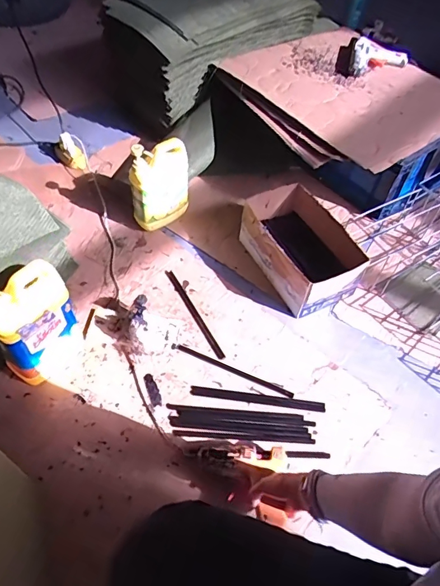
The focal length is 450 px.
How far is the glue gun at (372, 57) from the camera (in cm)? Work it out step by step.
Opposite edges: (335, 69), (406, 54)
True span ≈ 21.9 cm
Span in pixels = √((406 - 335)² + (69 - 54)²) = 73 px
Depth = focal length · true span / span in pixels = 450 · 21.9 / 73 = 135.0 cm
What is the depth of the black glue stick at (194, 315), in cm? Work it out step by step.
Opposite edges: (168, 271), (222, 359)
True span ≈ 24.3 cm
Span in pixels = √((222 - 168)² + (359 - 271)²) = 103 px
Depth = focal length · true span / span in pixels = 450 · 24.3 / 103 = 106.2 cm
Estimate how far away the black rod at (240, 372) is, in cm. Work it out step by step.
Opposite edges: (176, 345), (293, 396)
True span ≈ 27.7 cm
Span in pixels = √((293 - 176)² + (396 - 345)²) = 128 px
Depth = focal length · true span / span in pixels = 450 · 27.7 / 128 = 97.4 cm
